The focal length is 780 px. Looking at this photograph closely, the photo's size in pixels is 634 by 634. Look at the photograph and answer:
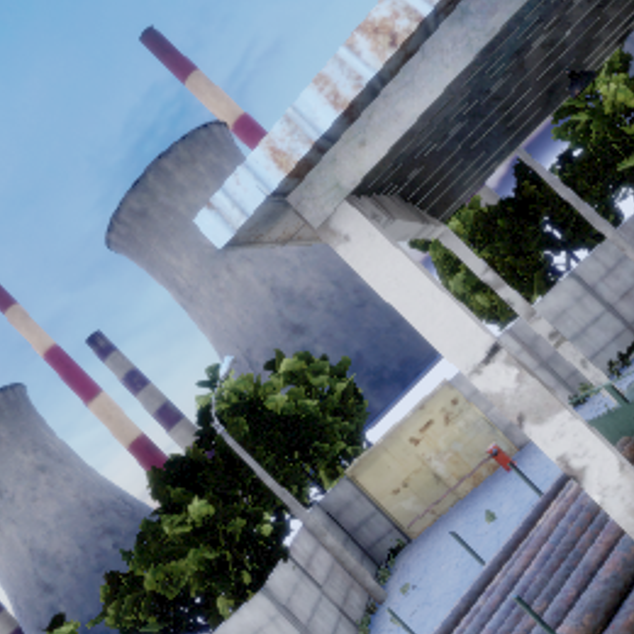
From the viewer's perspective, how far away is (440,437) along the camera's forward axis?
3216cm

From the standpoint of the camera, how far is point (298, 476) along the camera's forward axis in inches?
1291

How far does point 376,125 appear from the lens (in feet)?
16.8

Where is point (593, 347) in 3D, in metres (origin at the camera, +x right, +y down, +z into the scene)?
(9.94, 1.24, 30.71)

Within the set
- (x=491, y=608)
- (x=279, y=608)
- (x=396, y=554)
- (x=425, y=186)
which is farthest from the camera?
(x=396, y=554)

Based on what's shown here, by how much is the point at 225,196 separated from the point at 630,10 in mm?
12880

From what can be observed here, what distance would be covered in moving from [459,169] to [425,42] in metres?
10.0

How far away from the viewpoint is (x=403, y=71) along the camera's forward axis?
199 inches

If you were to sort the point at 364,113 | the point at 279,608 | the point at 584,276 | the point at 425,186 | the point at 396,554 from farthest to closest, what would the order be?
the point at 396,554, the point at 584,276, the point at 279,608, the point at 425,186, the point at 364,113

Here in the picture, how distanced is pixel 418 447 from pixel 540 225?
9.81m

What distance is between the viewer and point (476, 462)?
105 ft

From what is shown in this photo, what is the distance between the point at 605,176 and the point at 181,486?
67.8 feet

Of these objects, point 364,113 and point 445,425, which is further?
point 445,425

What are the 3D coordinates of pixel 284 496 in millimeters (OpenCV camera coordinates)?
(-1394, 6737, 28899)

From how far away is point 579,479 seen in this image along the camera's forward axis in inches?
209

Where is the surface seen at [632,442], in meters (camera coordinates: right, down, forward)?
(3.92, 1.64, 10.60)

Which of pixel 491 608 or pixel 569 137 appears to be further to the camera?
pixel 569 137

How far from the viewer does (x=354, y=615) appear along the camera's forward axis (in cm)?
2827

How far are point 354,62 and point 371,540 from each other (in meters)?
30.5

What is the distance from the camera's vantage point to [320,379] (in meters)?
48.0

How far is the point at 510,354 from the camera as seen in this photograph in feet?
17.7

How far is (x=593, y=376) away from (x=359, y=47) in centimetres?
1447

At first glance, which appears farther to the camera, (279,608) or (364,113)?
(279,608)
